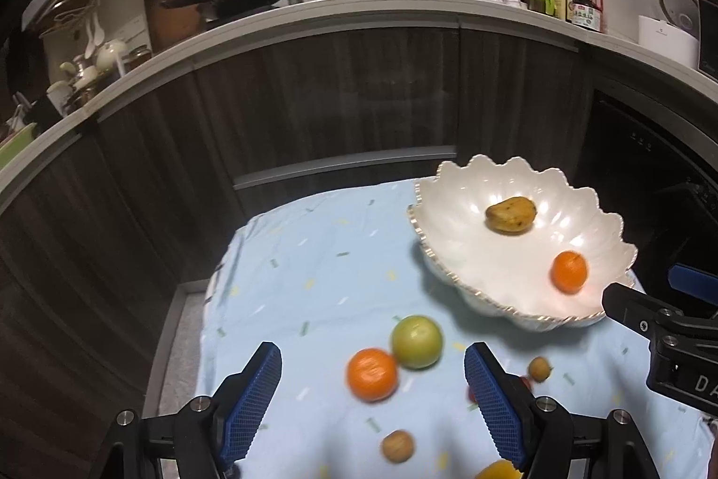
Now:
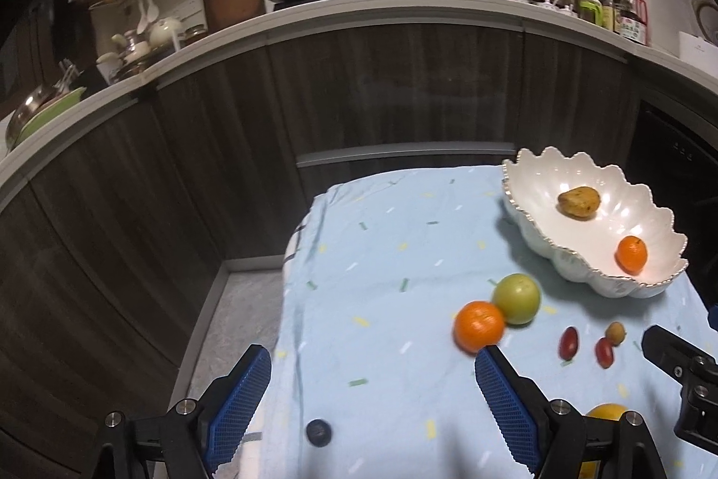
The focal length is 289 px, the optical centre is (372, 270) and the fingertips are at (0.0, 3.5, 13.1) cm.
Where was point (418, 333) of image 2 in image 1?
[316, 378]
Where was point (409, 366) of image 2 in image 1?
[306, 412]
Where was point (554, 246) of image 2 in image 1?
[458, 283]
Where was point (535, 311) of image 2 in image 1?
[438, 352]
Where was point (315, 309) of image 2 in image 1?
[224, 356]
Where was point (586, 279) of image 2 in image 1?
[500, 315]
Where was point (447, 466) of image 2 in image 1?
out of view
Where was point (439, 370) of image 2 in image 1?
[335, 416]
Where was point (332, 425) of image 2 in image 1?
[239, 466]
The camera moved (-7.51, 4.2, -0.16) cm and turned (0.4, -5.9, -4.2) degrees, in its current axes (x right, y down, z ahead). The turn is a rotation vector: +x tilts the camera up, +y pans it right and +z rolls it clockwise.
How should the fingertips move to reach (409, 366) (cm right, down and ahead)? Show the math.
Match in image 1: (306, 412)
Lens distortion: too large to triangulate
Depth ≈ 23.4 cm
Right of the camera ≈ 3.1 cm
Down from the camera ≈ 8.1 cm
From the fingertips = (right, down, depth) - fingertips = (3.1, 8.1, 23.4) - (0.0, 3.5, 13.1) = (3.1, 4.6, 10.3) cm
Between the fingers? no
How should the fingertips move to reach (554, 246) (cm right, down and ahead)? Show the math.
Match in image 1: (458, 283)
Lens distortion: too large to triangulate
Depth ≈ 23.6 cm
Right of the camera ≈ 17.4 cm
Down from the camera ≈ -2.3 cm
From the fingertips = (right, down, depth) - fingertips = (17.4, -2.3, 23.6) - (0.0, 3.5, 13.1) = (17.4, -5.8, 10.5) cm
Between the fingers? no
